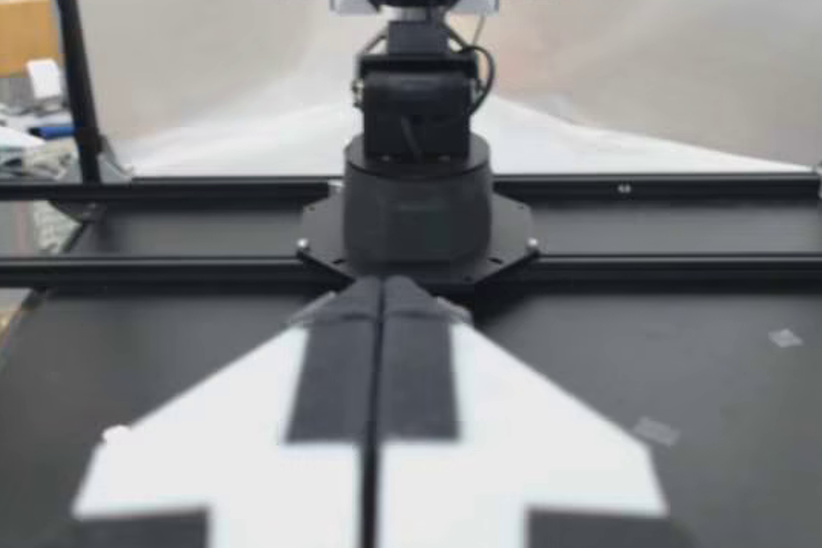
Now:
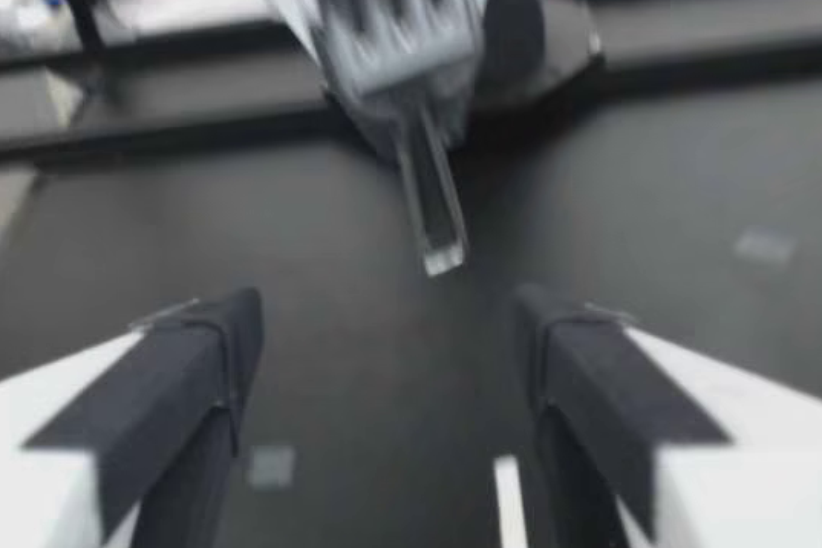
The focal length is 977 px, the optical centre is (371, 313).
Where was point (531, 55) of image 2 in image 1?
[478, 245]
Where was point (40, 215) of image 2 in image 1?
[32, 329]
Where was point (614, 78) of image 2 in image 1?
[545, 272]
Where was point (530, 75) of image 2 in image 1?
[475, 261]
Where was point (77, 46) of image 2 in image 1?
[77, 182]
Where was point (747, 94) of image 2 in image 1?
[654, 300]
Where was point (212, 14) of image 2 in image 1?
[200, 169]
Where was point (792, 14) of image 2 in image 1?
[697, 237]
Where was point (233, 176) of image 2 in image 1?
[209, 316]
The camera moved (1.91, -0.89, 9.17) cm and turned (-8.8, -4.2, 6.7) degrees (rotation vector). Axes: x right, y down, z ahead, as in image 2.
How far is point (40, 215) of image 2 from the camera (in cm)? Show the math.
Same point in image 1: (32, 329)
Lens distortion: small
Without the rotation = (32, 329) rotated by (8.8, 4.2, -6.7) degrees = (104, 215)
Parallax in x = 104 - 40 = 64 px
Pixels from centre = 104 - 371 = -267 px
Depth = (focal length * move right - pixels from centre * move ahead) / parallax = (977 * 1.91 - (-267) * 9.17) / 64 = (1866.07 - (-2448.39)) / 64 = 4314.46 / 64 = 67.4 cm
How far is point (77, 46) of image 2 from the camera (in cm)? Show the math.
Same point in image 1: (77, 182)
Lens distortion: small
Without the rotation = (77, 182) rotated by (8.8, 4.2, -6.7) degrees = (124, 61)
Parallax in x = 124 - 77 = 47 px
Pixels from centre = 124 - 371 = -247 px
Depth = (focal length * move right - pixels from centre * move ahead) / parallax = (977 * 1.91 - (-247) * 9.17) / 47 = (1866.07 - (-2264.99)) / 47 = 4131.06 / 47 = 87.9 cm
